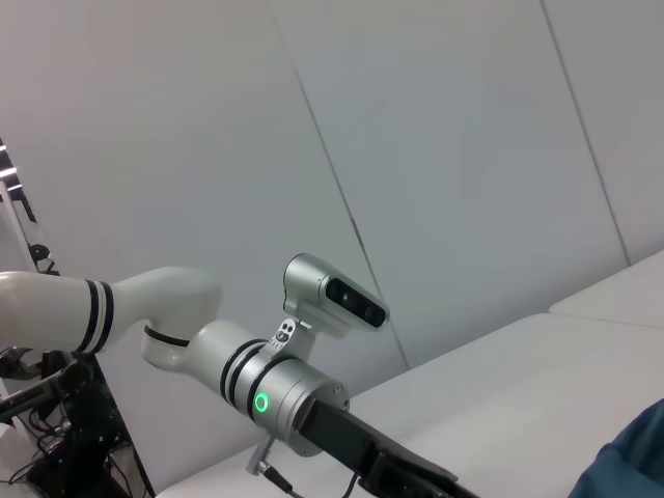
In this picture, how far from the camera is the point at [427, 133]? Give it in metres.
0.963
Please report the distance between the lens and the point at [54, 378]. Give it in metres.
1.534
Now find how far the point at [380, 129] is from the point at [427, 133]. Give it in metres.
0.074
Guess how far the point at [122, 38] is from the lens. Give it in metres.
0.879
